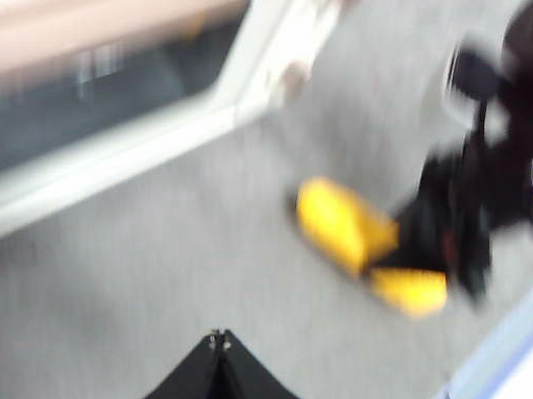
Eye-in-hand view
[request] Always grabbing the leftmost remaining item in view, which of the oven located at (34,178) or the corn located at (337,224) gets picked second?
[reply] the corn
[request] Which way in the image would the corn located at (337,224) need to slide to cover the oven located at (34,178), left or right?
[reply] left
